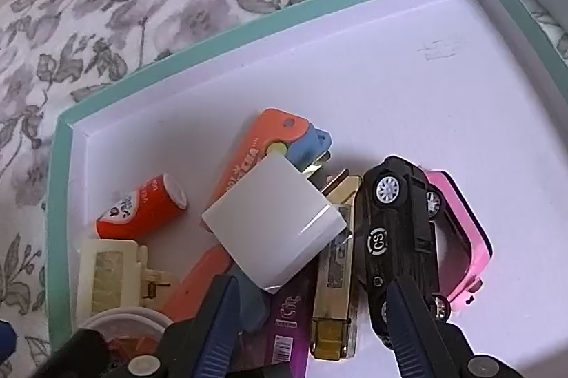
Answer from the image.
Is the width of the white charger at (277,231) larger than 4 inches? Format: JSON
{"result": false}

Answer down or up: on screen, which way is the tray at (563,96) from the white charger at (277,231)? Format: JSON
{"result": "up"}

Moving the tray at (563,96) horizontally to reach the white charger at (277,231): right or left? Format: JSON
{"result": "left"}

